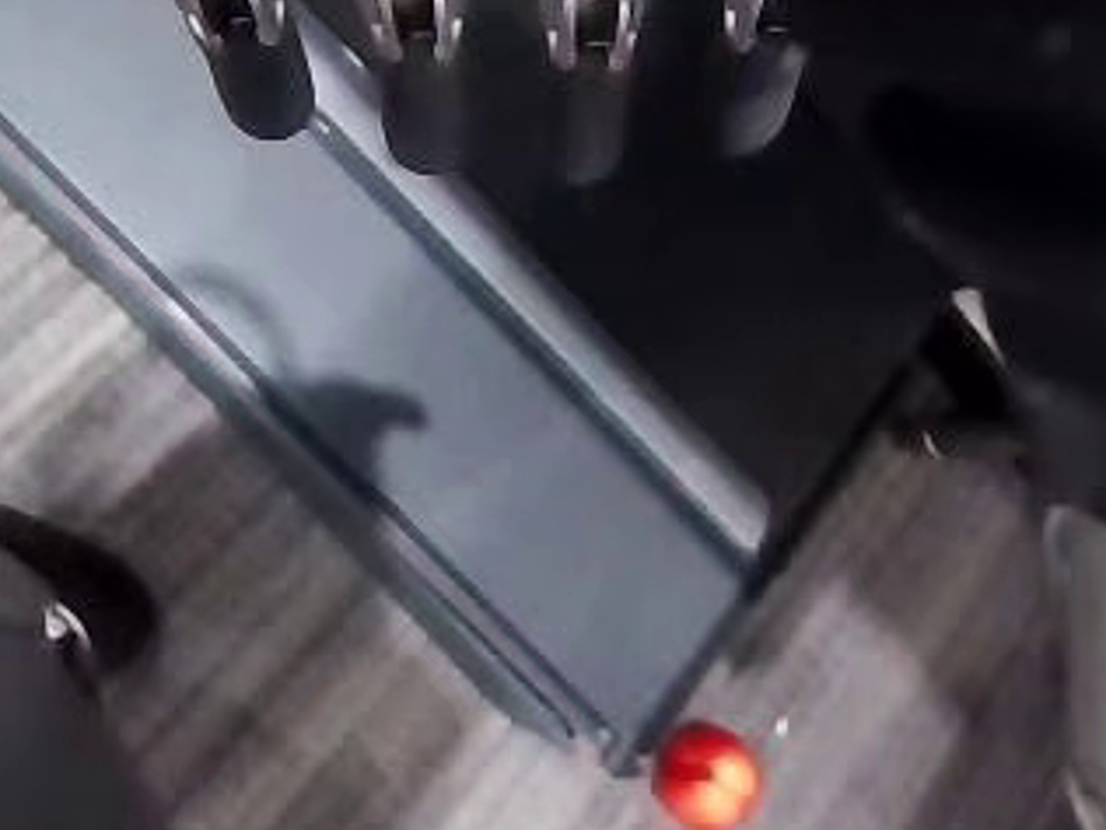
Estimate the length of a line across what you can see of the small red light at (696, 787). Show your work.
Actual size: about 5.5 cm
Opposite edges: (672, 812), (741, 743)
Size in pixels = sqrt((741 - 672)^2 + (812 - 743)^2) = 98 px
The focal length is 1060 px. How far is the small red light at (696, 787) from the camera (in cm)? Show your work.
Depth = focal length * actual size / size in pixels = 1060 * 5.5 / 98 = 59.5 cm
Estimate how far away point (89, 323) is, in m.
0.567
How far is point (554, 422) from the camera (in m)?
0.471
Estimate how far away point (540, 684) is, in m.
0.455
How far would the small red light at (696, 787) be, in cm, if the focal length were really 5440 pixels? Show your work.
Depth = focal length * actual size / size in pixels = 5440 * 5.5 / 98 = 305.3 cm
